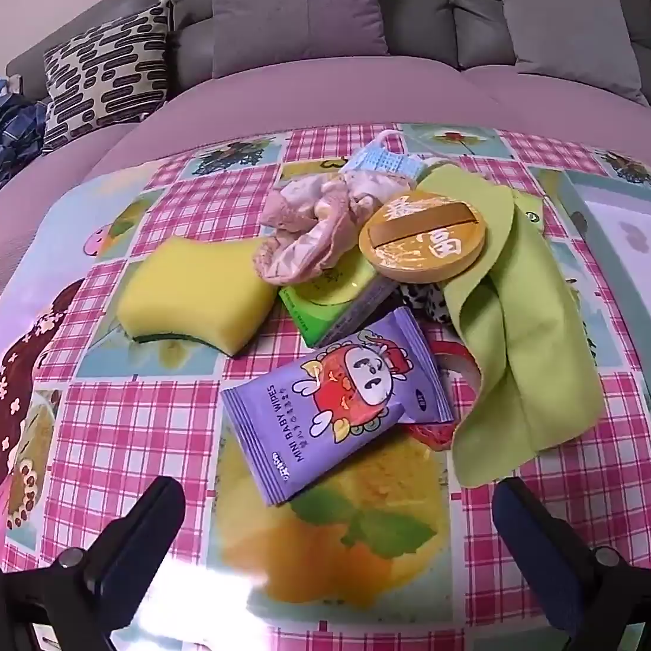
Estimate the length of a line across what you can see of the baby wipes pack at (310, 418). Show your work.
Actual size ≈ 10.0 cm
Edges: (244, 451), (434, 360)
Size in pixels = √((434 − 244)² + (451 − 360)²) = 211 px
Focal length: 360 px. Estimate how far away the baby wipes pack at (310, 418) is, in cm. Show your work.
Distance from the camera = focal length × actual size ÷ size in pixels = 360 × 10.0 ÷ 211 = 17.1 cm
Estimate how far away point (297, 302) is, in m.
0.19
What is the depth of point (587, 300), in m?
0.20
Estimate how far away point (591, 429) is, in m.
0.16
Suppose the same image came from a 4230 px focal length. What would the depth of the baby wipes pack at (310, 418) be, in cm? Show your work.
Distance from the camera = focal length × actual size ÷ size in pixels = 4230 × 10.0 ÷ 211 = 200.5 cm
